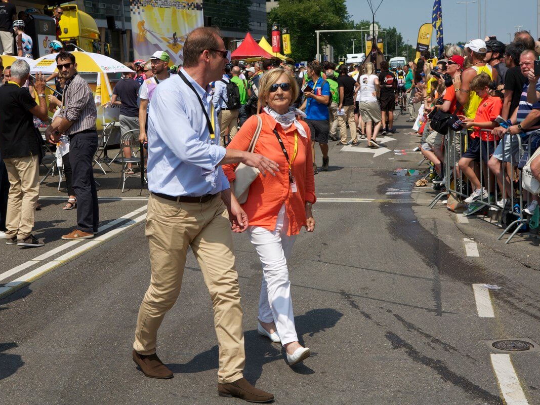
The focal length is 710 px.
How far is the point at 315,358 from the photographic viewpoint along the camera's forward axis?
4.69 metres

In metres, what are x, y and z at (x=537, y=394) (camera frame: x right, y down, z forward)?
(1.52, 1.09, 4.02)

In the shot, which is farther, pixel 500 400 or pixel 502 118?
pixel 502 118

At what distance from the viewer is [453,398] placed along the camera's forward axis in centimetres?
399

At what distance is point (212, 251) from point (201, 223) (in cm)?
18

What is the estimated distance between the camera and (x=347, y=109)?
1884cm

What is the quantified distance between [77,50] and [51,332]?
593 inches

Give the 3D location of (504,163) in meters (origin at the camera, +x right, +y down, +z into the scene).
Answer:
(2.86, -0.48, 8.63)

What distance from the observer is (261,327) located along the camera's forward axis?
16.8ft

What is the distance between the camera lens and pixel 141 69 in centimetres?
1590

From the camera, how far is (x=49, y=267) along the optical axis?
292 inches

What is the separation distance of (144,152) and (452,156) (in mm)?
6765

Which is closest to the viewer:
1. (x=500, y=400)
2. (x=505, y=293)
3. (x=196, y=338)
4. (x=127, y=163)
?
(x=500, y=400)

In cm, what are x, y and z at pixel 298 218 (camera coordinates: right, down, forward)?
(19, 11, 481)

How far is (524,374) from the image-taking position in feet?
14.1

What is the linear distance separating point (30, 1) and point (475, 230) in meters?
25.7

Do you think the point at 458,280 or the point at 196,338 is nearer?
the point at 196,338

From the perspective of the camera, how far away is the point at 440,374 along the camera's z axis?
171 inches

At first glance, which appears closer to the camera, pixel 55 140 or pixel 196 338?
pixel 196 338

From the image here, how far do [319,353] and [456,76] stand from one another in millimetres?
6590

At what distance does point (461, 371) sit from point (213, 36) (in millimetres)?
2520

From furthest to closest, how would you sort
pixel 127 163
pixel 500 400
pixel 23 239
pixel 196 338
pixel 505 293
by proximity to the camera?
pixel 127 163, pixel 23 239, pixel 505 293, pixel 196 338, pixel 500 400

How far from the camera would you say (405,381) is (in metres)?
4.25
